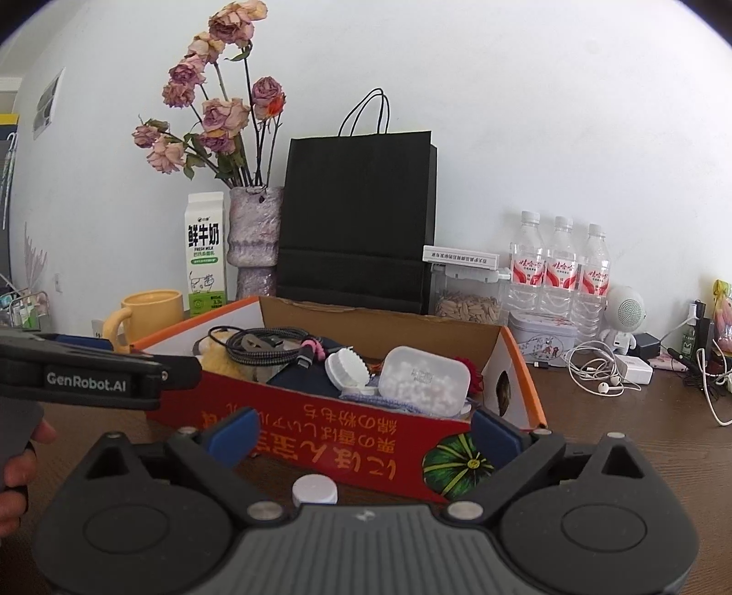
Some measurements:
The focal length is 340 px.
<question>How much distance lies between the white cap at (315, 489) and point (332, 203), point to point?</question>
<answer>roughly 43.9 centimeters</answer>
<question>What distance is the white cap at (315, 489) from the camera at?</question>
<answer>roughly 20.1 centimeters</answer>
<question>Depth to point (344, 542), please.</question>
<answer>roughly 4.8 centimeters</answer>
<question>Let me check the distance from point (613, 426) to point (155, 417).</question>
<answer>roughly 46.2 centimeters</answer>
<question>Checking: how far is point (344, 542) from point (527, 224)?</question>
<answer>roughly 57.3 centimeters</answer>
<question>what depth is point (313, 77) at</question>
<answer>roughly 55.7 centimeters</answer>
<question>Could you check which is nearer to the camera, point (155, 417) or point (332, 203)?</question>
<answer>point (155, 417)</answer>
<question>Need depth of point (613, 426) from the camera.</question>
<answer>roughly 28.8 centimeters</answer>
